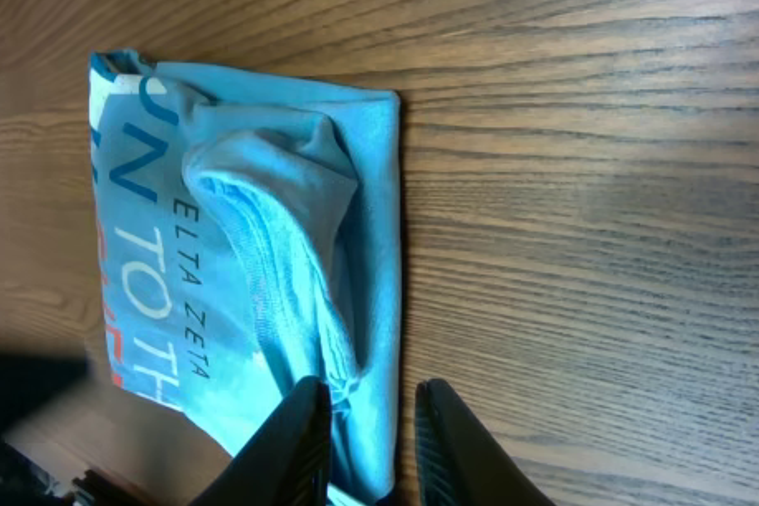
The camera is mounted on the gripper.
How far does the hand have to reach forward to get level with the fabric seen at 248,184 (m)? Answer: 0.122 m
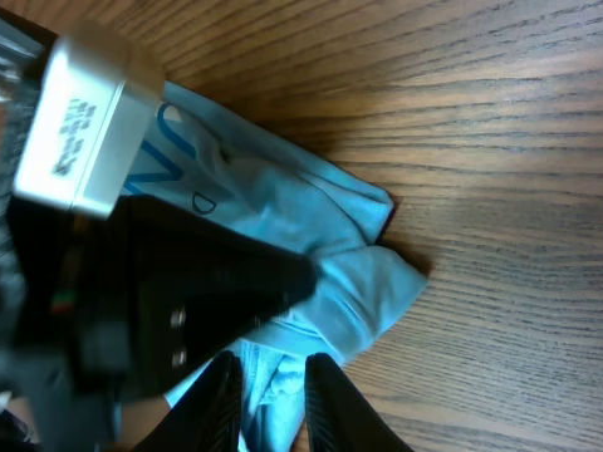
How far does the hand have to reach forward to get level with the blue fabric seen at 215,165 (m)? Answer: 0.148 m
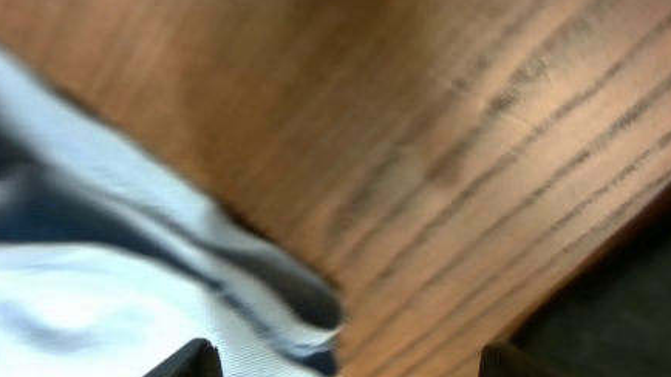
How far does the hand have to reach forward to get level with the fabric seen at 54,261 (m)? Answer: 0.030 m
